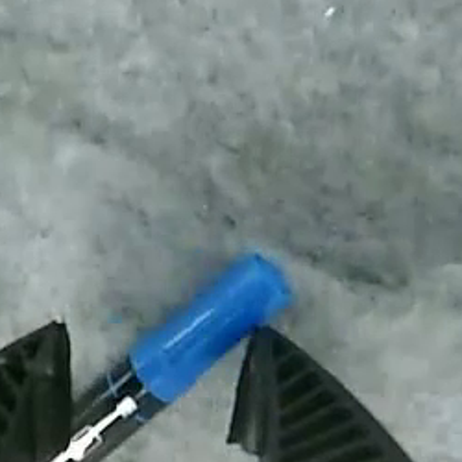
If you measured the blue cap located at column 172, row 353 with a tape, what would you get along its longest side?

Roughly 2.8 centimetres.

